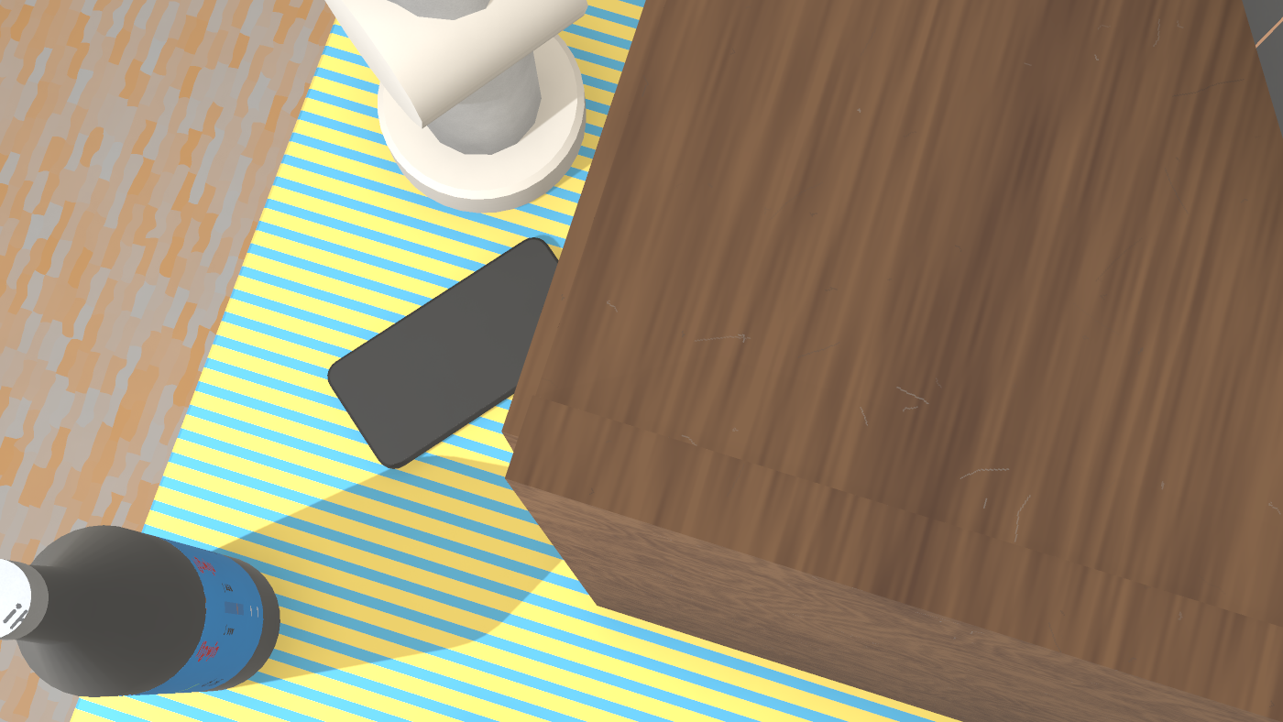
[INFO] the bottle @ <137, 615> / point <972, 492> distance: 469 mm
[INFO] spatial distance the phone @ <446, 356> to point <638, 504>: 611 mm
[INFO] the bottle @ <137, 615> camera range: 656 mm
